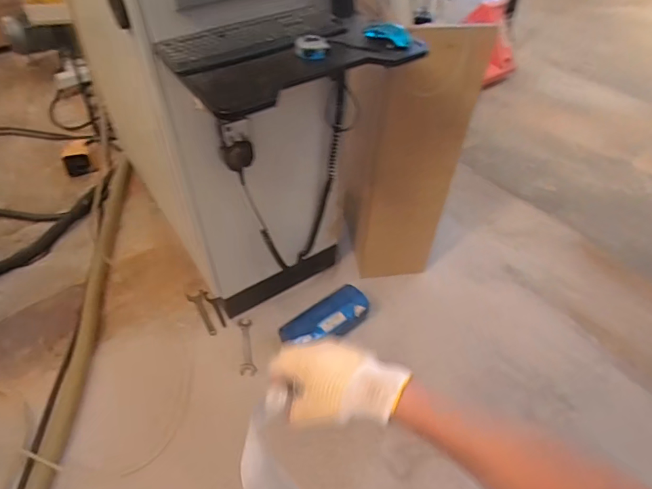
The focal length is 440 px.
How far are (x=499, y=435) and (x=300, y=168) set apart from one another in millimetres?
1256

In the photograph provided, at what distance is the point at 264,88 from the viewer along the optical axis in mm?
902

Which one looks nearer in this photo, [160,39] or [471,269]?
[160,39]

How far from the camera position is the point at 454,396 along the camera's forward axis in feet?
5.715

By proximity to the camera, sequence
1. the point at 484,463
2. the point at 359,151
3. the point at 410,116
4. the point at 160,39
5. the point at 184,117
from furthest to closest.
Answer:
the point at 484,463 > the point at 359,151 > the point at 410,116 > the point at 184,117 > the point at 160,39

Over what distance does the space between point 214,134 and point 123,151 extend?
1333 mm

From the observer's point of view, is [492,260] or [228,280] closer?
[228,280]

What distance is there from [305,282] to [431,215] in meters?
0.606

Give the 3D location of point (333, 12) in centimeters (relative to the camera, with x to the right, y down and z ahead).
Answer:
(1.9, -57.8, 109.7)

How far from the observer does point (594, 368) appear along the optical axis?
160.7 cm

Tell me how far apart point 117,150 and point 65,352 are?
1.107 m

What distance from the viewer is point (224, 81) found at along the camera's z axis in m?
0.904

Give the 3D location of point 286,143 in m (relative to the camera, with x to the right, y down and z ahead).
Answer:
(-0.120, -0.306, 1.330)

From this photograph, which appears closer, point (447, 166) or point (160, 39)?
point (160, 39)

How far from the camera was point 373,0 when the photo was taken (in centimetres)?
127.7

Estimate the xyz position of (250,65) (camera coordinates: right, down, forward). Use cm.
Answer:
(-16.3, -38.4, 94.6)

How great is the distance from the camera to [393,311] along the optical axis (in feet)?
5.815

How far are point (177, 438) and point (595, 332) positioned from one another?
1.659 metres

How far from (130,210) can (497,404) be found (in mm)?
1860

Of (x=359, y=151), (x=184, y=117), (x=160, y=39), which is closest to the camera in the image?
(x=160, y=39)

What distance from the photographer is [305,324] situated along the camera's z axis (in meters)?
1.733

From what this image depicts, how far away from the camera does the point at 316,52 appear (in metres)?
0.966

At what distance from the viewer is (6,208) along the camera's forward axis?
2.134 meters
